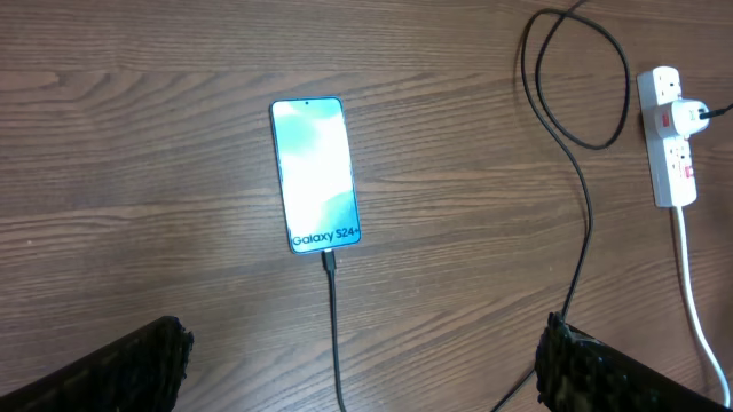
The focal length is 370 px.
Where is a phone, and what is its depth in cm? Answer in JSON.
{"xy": [309, 120], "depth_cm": 38.5}
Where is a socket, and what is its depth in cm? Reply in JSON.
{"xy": [657, 81], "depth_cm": 53.6}
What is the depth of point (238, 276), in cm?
36.5
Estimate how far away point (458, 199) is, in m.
0.448
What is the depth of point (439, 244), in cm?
43.7
